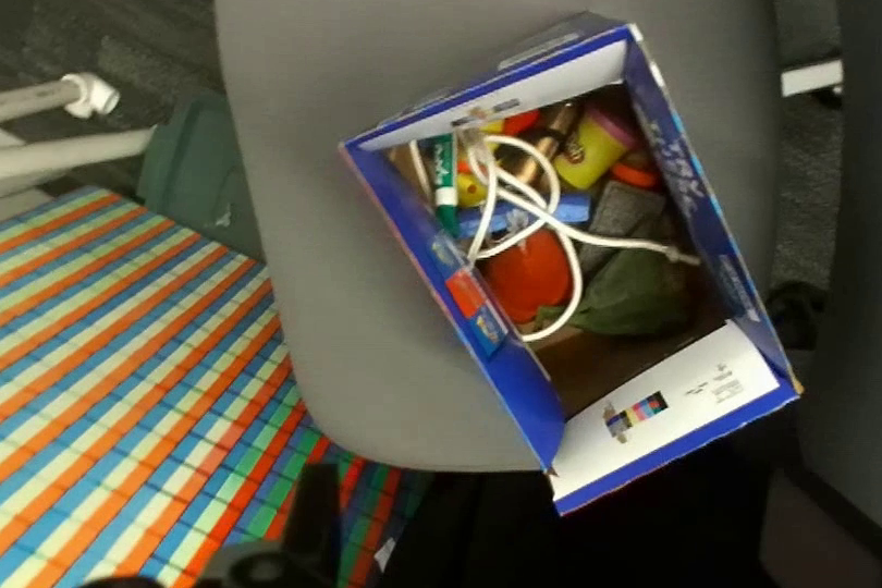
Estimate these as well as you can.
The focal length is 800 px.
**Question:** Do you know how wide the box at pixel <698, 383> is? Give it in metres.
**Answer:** About 0.163 m.

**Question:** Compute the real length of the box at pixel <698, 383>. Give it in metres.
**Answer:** About 0.262 m.

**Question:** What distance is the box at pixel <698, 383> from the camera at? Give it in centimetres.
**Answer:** About 51.4 cm.

